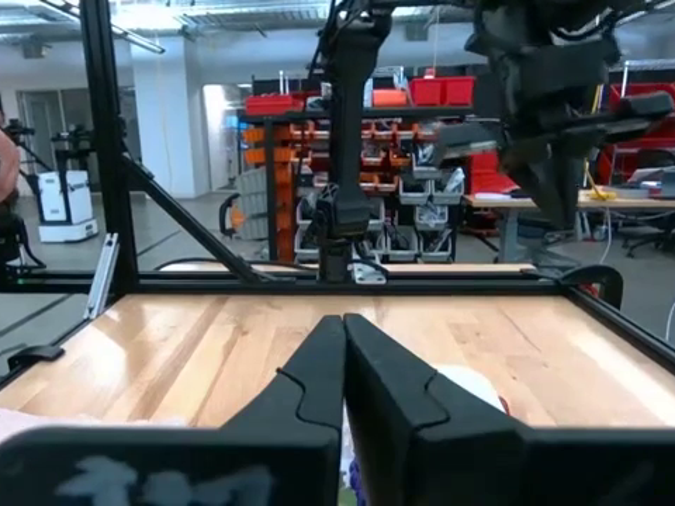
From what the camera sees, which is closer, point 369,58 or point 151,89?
point 369,58

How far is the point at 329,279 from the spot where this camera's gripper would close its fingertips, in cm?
64.9

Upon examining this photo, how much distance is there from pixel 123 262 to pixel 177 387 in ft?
1.144

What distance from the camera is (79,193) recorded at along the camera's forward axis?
3843 millimetres

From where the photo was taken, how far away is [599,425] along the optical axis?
1.404 ft

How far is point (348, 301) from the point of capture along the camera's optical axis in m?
0.735

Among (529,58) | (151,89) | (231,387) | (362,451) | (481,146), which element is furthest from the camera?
(151,89)

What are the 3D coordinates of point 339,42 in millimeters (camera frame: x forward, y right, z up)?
(619, 1, 285)

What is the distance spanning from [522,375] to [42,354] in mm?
561

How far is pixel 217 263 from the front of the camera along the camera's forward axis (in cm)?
85.6

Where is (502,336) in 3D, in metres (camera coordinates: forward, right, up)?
(0.610, 0.212, -0.109)

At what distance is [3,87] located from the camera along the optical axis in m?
4.372

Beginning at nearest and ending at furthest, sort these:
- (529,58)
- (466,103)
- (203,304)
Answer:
(529,58) < (203,304) < (466,103)

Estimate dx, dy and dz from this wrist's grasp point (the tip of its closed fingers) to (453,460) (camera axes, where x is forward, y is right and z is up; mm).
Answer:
(-61, 12, -3)

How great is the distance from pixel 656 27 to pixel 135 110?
17.120ft

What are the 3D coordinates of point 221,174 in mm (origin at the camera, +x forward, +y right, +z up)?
(5157, -1348, 902)

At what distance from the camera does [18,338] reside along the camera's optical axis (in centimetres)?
245.6

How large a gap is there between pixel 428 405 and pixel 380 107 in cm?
232.3

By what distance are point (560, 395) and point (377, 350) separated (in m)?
0.465

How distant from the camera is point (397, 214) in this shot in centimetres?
240.8

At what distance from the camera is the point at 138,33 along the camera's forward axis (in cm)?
466.4

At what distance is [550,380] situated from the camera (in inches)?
19.90

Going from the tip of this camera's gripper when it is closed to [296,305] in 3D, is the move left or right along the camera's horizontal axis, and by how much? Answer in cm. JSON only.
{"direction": "left", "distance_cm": 6.7}

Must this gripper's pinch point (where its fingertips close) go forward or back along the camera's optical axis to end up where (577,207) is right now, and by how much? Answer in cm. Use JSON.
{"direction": "forward", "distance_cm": 29.2}

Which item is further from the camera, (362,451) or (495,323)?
(495,323)

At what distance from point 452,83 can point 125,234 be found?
1.924 m

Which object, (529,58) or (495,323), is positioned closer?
(529,58)
